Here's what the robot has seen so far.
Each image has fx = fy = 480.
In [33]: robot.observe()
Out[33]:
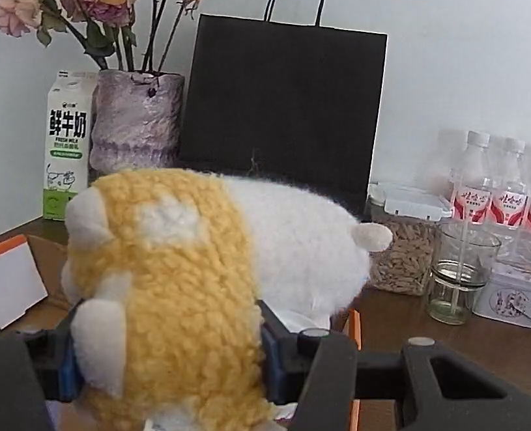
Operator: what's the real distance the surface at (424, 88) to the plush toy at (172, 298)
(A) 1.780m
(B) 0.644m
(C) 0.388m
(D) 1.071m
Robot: (B) 0.644m
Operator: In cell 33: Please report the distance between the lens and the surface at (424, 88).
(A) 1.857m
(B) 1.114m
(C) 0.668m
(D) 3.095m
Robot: (C) 0.668m
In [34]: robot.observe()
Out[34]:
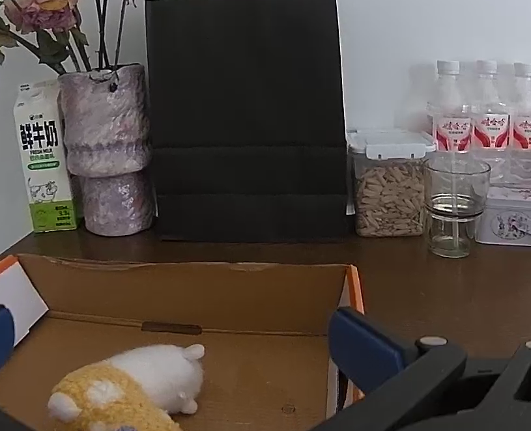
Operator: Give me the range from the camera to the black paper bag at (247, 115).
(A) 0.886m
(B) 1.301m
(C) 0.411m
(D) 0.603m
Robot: (D) 0.603m
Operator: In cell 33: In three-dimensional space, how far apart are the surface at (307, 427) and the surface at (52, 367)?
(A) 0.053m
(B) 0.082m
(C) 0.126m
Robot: (A) 0.053m
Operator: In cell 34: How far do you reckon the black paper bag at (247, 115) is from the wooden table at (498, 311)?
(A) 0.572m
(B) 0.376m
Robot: (B) 0.376m
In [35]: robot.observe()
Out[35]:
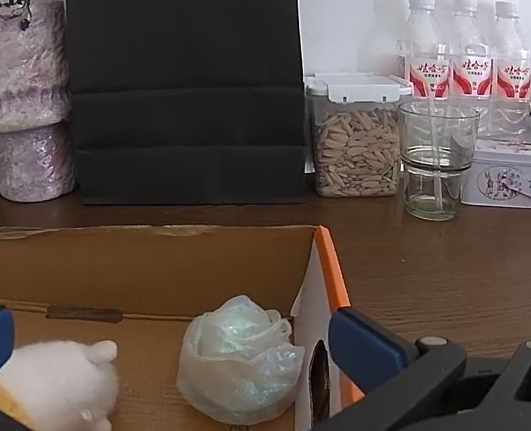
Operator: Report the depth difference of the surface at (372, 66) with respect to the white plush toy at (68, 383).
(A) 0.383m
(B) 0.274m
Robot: (A) 0.383m
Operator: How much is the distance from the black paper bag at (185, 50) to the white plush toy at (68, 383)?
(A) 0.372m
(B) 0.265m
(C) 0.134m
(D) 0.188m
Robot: (A) 0.372m
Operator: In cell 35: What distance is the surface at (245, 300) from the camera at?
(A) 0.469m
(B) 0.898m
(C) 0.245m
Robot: (C) 0.245m
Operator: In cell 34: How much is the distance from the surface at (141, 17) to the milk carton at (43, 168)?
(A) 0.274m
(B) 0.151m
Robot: (A) 0.274m
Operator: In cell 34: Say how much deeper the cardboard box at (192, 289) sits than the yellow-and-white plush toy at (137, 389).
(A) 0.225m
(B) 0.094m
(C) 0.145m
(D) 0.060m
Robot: (C) 0.145m
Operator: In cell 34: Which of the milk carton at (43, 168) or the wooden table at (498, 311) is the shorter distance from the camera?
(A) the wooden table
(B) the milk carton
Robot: (A) the wooden table
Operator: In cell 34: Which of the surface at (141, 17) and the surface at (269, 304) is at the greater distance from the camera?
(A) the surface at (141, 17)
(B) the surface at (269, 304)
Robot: (A) the surface at (141, 17)
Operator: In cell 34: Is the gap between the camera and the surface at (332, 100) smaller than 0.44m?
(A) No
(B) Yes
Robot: (A) No
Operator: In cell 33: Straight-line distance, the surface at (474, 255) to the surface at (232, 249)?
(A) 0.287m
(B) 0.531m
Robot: (B) 0.531m
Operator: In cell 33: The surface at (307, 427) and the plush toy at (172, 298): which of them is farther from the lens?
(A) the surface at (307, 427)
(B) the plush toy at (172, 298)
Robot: (B) the plush toy at (172, 298)
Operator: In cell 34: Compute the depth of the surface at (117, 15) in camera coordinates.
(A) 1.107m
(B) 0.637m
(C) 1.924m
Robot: (B) 0.637m
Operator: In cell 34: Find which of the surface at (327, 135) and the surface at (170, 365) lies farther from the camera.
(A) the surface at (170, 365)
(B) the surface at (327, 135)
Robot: (B) the surface at (327, 135)
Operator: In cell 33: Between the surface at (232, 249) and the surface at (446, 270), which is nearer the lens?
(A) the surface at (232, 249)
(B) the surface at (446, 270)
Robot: (A) the surface at (232, 249)
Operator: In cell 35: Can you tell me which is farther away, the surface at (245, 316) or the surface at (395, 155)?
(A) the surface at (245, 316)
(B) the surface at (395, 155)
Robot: (B) the surface at (395, 155)
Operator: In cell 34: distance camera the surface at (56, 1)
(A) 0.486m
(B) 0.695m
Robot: (A) 0.486m
